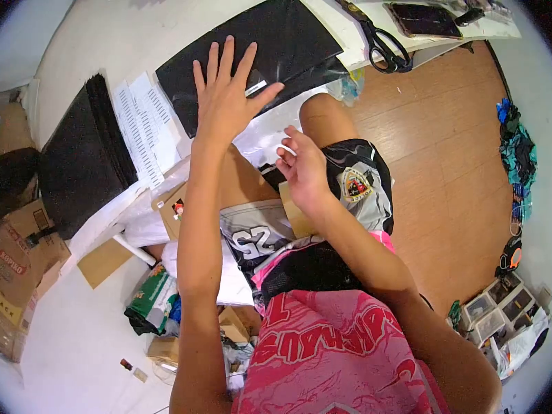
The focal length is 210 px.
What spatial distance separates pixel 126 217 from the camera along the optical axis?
3.961 feet

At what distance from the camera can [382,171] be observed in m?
0.409

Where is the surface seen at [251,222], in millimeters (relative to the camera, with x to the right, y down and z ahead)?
(-51, 32, 436)

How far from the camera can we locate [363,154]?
0.376 metres

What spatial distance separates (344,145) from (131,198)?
0.453m

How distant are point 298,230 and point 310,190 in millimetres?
137

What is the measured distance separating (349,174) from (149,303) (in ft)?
4.509

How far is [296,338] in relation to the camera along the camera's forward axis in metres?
0.234

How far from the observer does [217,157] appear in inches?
10.86

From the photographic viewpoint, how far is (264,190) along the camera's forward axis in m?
0.464

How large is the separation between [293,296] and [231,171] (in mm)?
276

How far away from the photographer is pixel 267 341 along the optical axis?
0.759 ft

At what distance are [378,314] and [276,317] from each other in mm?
141

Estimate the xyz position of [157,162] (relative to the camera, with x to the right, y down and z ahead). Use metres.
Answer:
(-0.223, -0.087, 0.351)

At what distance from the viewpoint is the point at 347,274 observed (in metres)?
0.328

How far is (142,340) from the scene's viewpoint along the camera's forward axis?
1.053 metres

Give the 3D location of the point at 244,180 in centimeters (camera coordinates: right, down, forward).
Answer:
(-6.7, -5.6, 44.2)
